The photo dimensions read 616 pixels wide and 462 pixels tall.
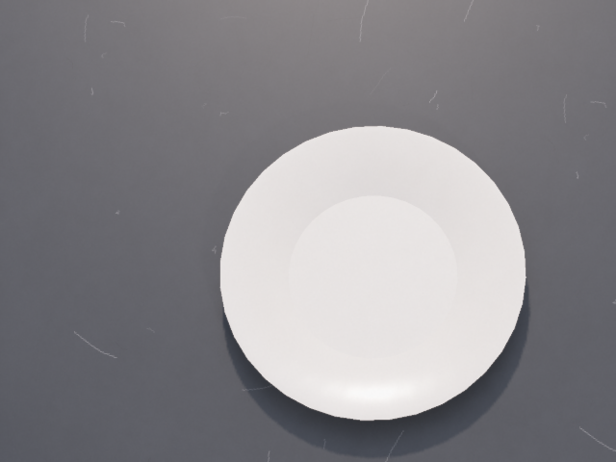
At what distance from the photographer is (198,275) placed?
2.979 feet

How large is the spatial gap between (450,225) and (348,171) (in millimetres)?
58

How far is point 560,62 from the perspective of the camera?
0.93 meters

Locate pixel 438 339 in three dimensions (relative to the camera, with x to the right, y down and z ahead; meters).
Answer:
(0.064, 0.053, 0.884)

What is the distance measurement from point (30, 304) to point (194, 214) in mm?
94

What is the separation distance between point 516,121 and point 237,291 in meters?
0.17

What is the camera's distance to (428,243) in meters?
0.90

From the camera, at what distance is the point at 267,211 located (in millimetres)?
903

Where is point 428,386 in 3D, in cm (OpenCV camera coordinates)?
(5.8, 7.5, 87.0)

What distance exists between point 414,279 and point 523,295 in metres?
0.06

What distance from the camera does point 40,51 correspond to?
950 mm

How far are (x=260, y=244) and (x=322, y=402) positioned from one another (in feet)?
0.28

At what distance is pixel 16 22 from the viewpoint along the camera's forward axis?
95.6 centimetres

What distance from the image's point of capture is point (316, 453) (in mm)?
878

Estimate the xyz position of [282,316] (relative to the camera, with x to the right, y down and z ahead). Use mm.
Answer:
(-13, 42, 891)

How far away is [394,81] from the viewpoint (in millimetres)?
932

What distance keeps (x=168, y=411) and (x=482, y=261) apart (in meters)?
0.17

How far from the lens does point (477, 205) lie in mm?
896
